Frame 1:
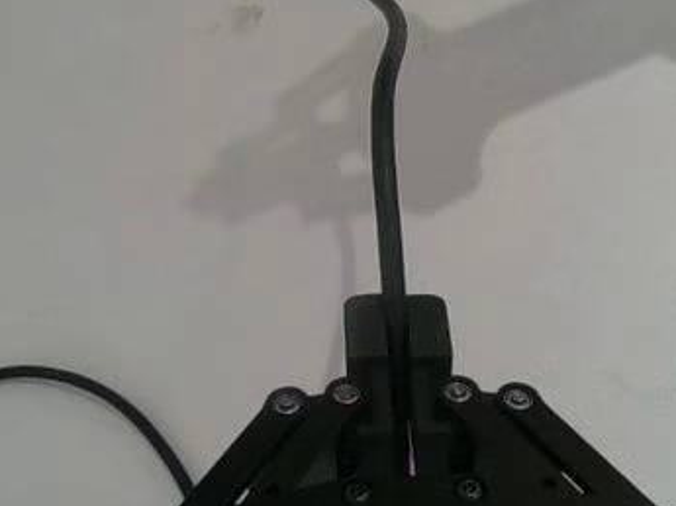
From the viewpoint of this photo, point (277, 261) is 298 millimetres away.
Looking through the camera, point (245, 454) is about 131 millimetres away.
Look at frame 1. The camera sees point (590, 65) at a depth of 299 millimetres.
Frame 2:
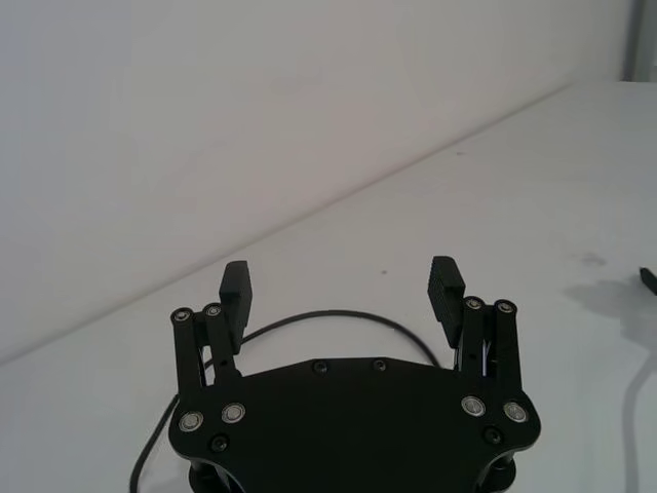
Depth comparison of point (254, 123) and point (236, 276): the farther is point (254, 123).
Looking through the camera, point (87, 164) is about 375 millimetres away.
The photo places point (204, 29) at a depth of 405 millimetres.
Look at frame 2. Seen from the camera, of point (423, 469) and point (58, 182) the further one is point (58, 182).
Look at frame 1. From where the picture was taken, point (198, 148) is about 338 millimetres away.
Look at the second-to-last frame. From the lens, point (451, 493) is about 108 millimetres away.
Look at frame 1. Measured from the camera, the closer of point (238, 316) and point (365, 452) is point (365, 452).
